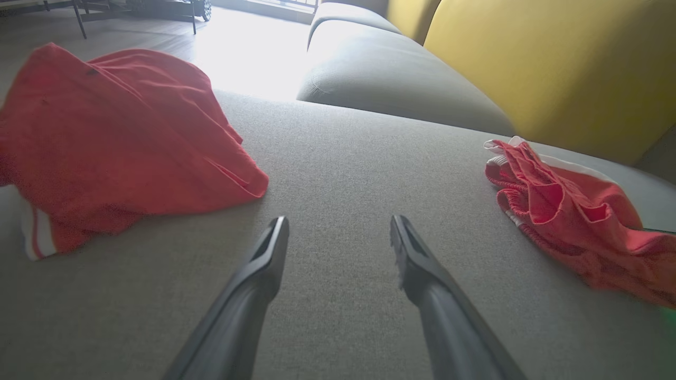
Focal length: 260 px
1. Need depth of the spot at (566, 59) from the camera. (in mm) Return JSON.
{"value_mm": 580}
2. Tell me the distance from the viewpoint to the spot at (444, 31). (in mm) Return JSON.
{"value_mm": 1199}
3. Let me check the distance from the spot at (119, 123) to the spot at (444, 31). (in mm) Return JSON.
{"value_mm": 1431}
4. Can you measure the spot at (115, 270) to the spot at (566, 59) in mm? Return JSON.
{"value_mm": 882}
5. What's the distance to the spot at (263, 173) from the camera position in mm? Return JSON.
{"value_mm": 225}
